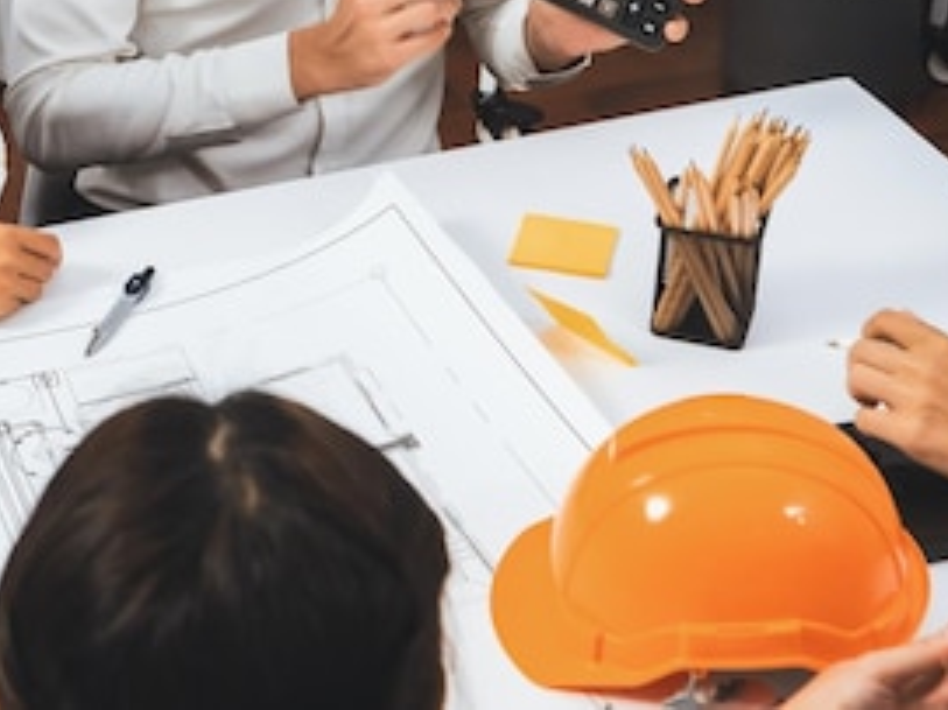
Give me a length estimate for the orange hard hat. Taking its longest dimension, the orange hard hat measures about 0.9 ft.
